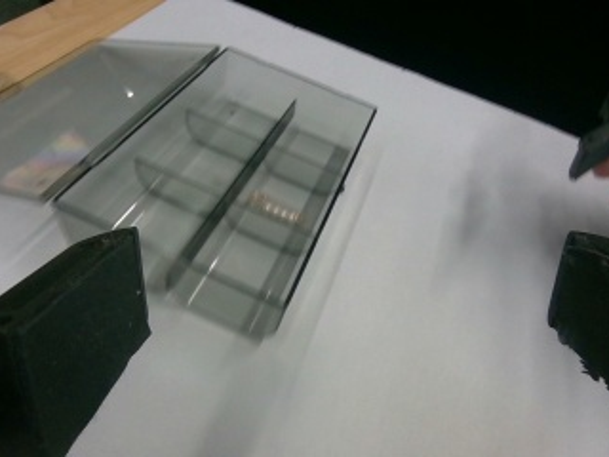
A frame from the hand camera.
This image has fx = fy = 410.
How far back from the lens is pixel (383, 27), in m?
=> 0.501m
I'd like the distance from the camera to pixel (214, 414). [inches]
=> 7.7in
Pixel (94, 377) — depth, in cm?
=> 7.3cm
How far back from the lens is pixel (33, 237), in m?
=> 0.232m
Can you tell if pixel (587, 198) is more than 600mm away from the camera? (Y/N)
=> N
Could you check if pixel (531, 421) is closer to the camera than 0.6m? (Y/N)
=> Y
